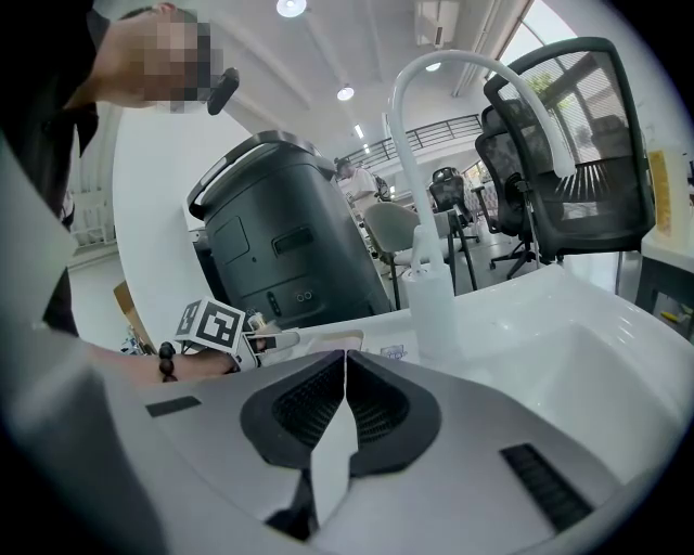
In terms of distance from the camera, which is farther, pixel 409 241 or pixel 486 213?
pixel 486 213

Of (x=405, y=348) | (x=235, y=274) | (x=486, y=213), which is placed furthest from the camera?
(x=486, y=213)

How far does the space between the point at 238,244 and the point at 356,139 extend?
20.985 feet

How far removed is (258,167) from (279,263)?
28.7 cm

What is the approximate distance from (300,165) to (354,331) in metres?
0.448

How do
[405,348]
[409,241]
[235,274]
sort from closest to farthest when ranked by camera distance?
[405,348] < [235,274] < [409,241]

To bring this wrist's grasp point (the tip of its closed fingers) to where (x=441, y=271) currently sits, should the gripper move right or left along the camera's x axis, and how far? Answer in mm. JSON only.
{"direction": "right", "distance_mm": 106}

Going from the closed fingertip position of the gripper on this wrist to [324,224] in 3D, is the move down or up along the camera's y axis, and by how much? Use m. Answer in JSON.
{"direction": "up", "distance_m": 0.187}

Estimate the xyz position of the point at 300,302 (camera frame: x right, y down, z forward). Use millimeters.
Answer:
(-134, 82, 460)

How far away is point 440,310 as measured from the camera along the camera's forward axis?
16.0cm

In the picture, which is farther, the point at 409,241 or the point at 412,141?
the point at 412,141

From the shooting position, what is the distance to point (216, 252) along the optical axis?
0.487 metres

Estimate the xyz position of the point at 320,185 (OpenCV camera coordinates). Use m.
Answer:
(-0.077, -0.257, 0.437)

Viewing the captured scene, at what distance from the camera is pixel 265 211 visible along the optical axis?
412 mm

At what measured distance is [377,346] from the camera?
0.236 m

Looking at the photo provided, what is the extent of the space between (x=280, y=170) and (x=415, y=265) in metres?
0.440

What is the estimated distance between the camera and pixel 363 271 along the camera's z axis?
504 mm

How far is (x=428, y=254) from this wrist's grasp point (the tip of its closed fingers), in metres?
0.128

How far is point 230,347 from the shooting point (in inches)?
6.83

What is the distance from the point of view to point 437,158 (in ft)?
13.651

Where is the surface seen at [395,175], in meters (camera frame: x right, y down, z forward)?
(1.639, -3.415, 5.000)

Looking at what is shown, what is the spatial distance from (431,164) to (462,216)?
13.387 feet

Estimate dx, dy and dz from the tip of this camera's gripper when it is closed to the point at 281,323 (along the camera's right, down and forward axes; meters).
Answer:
(-0.203, 0.103, 0.384)

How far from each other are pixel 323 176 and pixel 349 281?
328mm

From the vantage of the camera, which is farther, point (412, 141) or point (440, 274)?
point (412, 141)

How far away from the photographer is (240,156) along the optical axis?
0.330 metres

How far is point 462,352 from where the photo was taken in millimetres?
162
